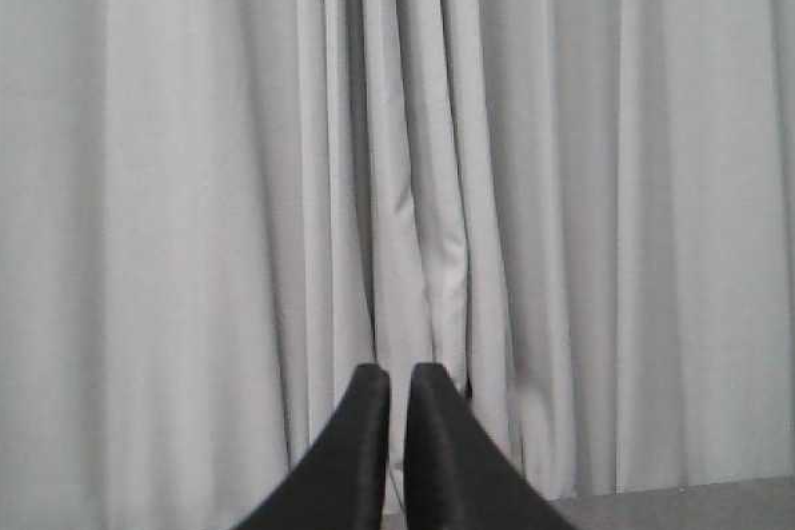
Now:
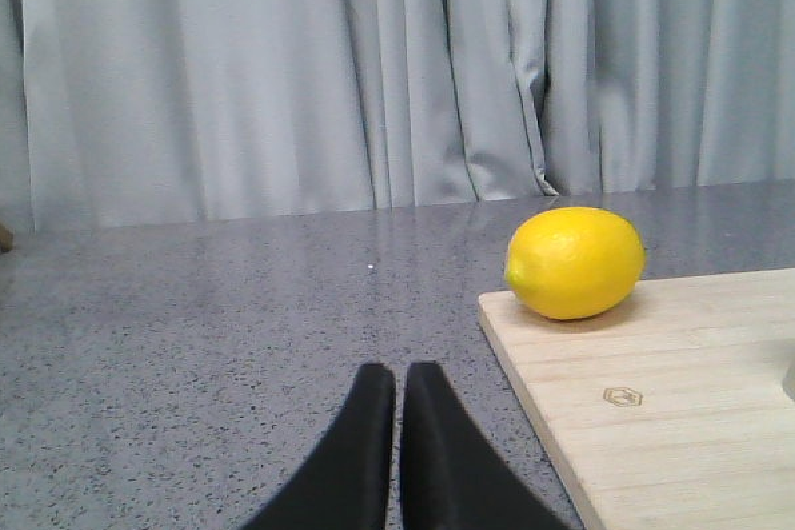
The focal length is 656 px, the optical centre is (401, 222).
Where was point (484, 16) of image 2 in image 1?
[409, 331]
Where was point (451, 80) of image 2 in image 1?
hidden
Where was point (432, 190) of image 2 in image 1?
hidden
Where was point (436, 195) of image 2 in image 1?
hidden
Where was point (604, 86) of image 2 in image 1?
[523, 390]
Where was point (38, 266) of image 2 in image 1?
out of view
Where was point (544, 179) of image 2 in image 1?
hidden
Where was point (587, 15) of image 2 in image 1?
[505, 332]
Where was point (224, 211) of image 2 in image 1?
[128, 524]
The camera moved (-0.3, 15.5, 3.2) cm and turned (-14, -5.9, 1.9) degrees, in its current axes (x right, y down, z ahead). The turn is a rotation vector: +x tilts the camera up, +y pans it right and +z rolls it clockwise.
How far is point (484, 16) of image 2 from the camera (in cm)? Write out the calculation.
Match in image 1: (409, 331)
Lens distortion: small
Corrected for the turn = (409, 331) rotated by (14, 5.9, -1.9) degrees = (478, 168)
Disparity in y = 168 - 16 = 152 px
Pixels from centre = 168 - 222 = -54 px
Depth = (focal length * move down - pixels from centre * move ahead) / disparity = (656 * 15.5 - (-54) * 3.2) / 152 = (10168 - (-172.8)) / 152 = 10340.8 / 152 = 68.0 cm
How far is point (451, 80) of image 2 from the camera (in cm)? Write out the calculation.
Match in image 1: hidden, so can't triangulate
Depth ≈ 72.8 cm
